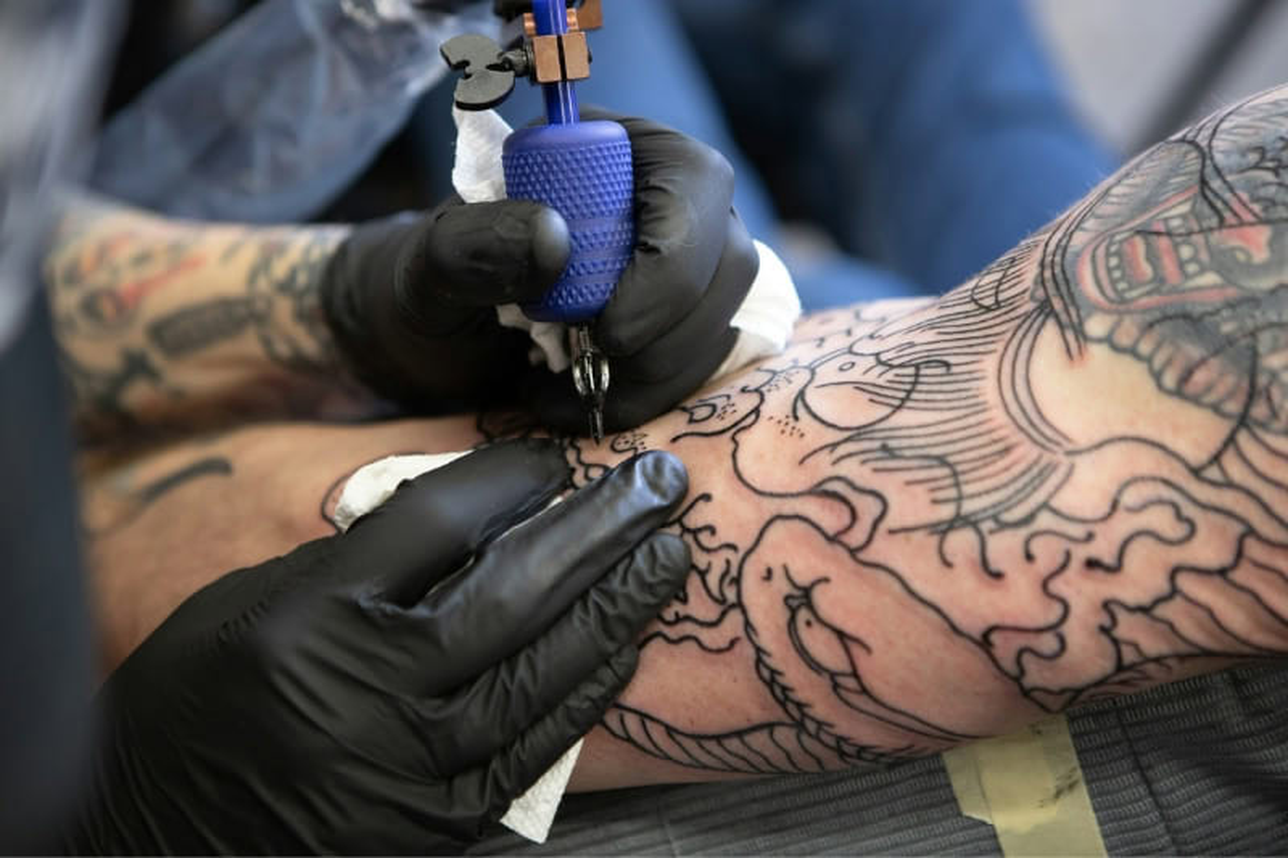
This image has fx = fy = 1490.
A gripper closing on the blue tattoo machine grip at [583, 203] needs an opening of about 3.5 cm.
The distance from the camera to the blue tattoo machine grip at [583, 203] is 40.6 cm.
The estimate for the length of the blue tattoo machine grip at [583, 203] is 5.4 cm.
